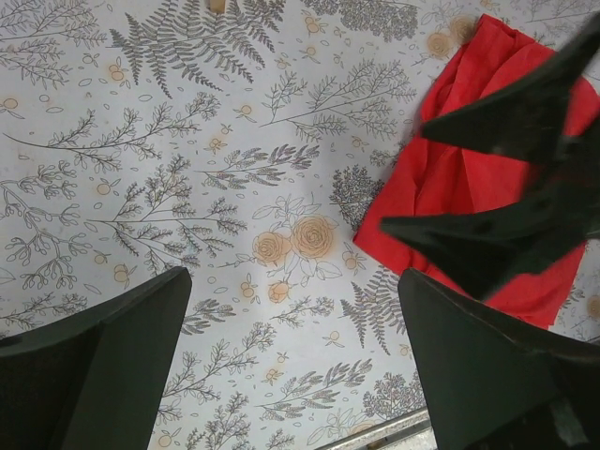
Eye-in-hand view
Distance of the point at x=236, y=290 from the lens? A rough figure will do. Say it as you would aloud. thirty-one centimetres
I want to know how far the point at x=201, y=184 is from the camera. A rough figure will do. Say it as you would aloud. thirty centimetres
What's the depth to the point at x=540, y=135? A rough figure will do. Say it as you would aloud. twenty-four centimetres
